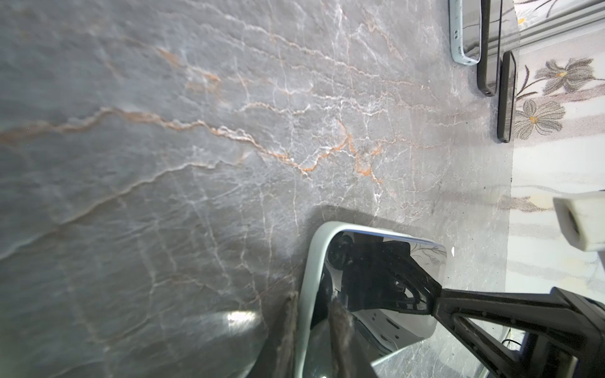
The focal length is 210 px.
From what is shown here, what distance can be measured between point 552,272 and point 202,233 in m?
0.803

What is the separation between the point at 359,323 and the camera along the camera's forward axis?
0.115 meters

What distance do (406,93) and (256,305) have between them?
0.167 metres

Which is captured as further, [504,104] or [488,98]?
[504,104]

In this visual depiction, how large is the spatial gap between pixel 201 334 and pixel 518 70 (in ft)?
2.957

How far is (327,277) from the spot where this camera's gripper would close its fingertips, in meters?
0.015

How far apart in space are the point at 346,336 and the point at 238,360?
46 mm

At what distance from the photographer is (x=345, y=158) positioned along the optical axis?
0.120 meters

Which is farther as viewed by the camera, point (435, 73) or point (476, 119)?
point (476, 119)

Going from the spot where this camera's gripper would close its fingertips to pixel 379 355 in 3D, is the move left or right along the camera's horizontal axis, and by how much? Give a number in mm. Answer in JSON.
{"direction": "right", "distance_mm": 43}

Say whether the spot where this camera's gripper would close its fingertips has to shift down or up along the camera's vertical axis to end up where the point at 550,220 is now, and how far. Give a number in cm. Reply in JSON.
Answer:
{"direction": "down", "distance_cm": 2.9}

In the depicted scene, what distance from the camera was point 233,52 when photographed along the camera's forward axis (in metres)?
0.078

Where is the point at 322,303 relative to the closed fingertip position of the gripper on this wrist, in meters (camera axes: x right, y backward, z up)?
(0.007, -0.003, 0.001)

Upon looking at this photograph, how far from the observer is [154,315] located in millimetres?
65

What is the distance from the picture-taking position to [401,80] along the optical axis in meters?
0.158

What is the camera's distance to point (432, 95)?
0.195 m

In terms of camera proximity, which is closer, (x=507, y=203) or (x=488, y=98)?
(x=488, y=98)

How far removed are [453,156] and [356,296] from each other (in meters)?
0.206

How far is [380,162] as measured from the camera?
143mm

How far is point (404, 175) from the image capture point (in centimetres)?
16.6

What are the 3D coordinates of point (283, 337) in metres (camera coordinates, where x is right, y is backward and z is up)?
(-0.009, -0.071, -0.048)

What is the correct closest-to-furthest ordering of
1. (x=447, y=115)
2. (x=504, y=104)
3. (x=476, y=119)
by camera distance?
1. (x=447, y=115)
2. (x=476, y=119)
3. (x=504, y=104)

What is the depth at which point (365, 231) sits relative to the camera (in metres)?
0.126

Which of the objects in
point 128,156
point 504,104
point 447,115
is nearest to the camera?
point 128,156

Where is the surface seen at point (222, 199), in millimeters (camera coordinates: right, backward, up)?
(-32, -77, -4)

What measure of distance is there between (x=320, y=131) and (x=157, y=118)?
0.223 ft

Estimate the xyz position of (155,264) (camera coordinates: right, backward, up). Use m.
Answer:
(-0.048, -0.065, -0.023)
